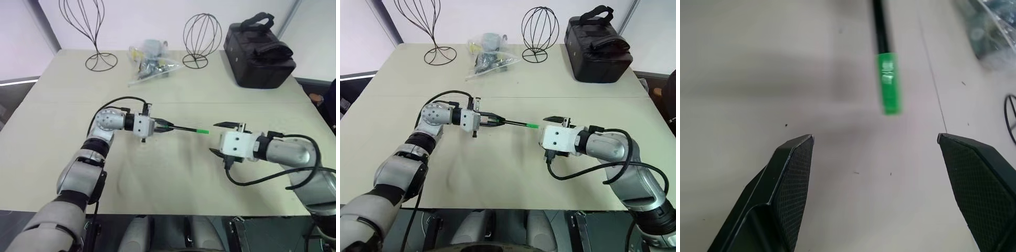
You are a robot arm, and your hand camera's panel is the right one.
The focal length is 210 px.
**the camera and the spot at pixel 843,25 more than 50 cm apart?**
No.

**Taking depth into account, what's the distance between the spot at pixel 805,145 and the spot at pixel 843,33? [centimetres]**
17.4 cm.

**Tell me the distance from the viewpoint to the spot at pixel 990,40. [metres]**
0.449 m.

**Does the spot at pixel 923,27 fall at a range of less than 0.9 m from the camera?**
Yes.

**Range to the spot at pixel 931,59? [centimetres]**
34.2 cm.

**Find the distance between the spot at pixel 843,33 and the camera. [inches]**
8.8 in.

